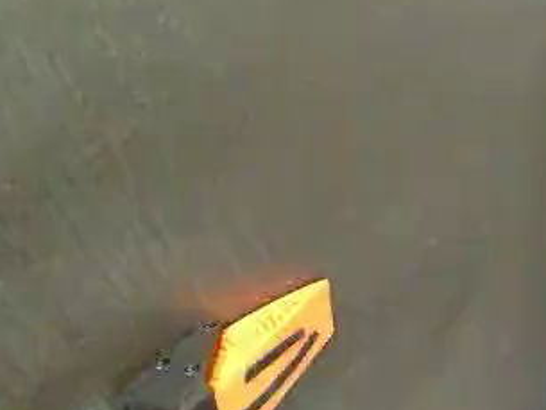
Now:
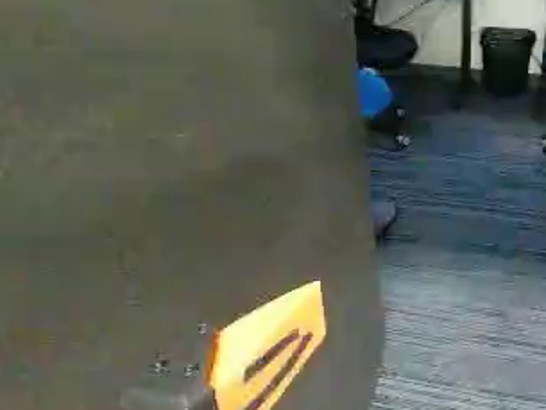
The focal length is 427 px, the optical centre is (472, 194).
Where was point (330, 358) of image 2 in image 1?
out of view
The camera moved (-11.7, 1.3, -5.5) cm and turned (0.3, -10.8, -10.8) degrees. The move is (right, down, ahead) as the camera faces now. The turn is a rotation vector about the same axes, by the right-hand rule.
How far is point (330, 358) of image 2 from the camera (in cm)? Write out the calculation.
In image 1: out of view, so can't triangulate
Depth by eye ≈ 77.4 cm
